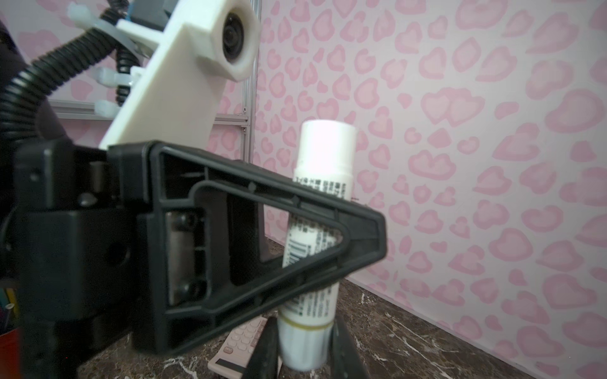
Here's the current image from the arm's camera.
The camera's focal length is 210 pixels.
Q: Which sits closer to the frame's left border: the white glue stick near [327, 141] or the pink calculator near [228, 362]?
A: The pink calculator.
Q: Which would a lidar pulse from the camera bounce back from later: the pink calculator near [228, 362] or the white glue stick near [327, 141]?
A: The pink calculator.
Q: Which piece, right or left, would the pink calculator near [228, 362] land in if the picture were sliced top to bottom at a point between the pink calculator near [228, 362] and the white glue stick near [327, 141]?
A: Left.
